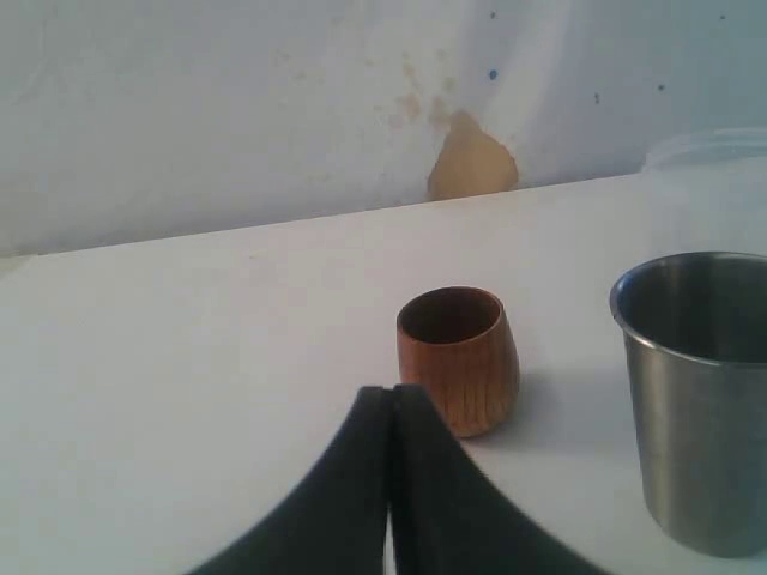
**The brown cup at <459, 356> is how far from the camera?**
~32.2 cm

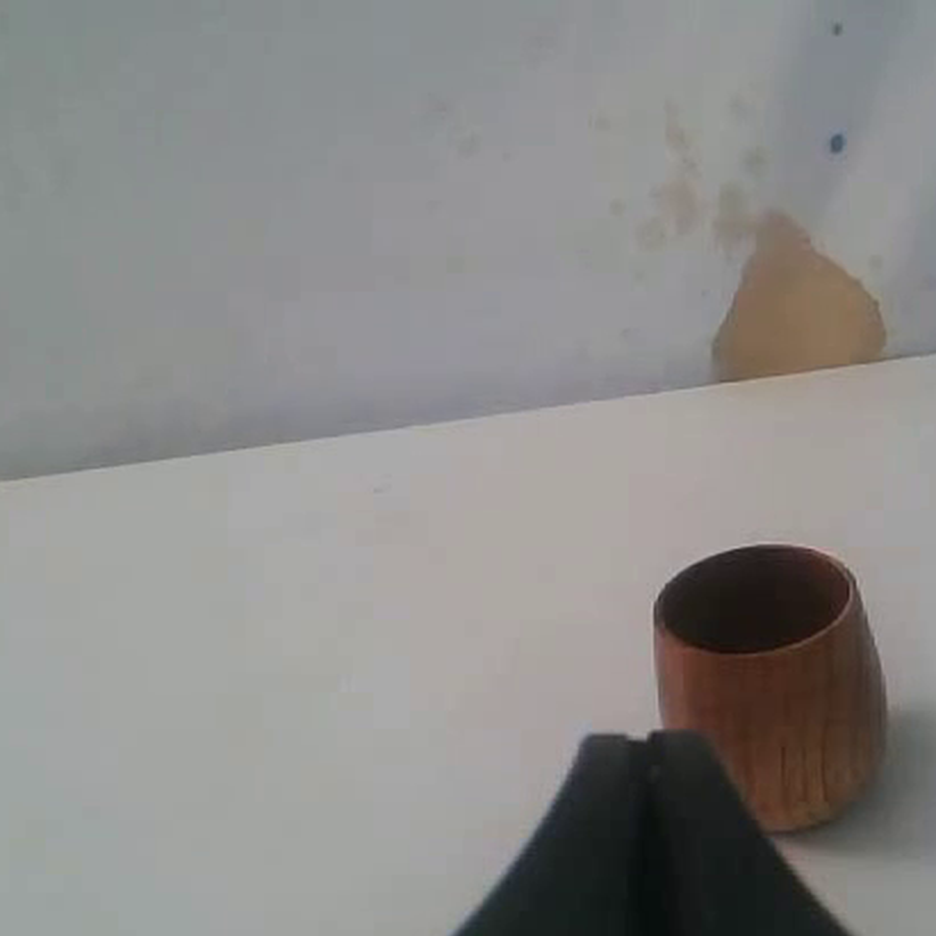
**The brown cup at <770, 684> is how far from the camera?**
~32.3 cm

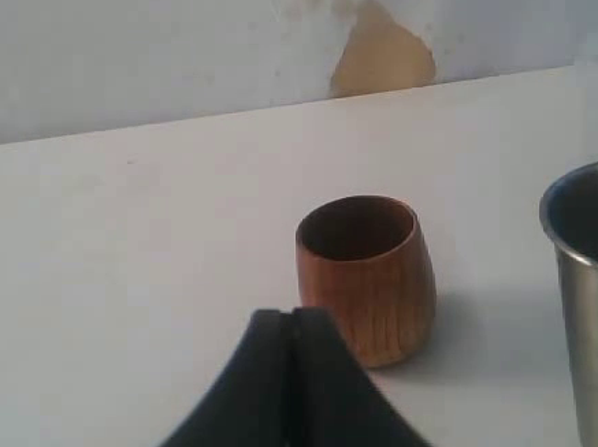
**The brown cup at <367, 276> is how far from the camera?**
~32.2 cm

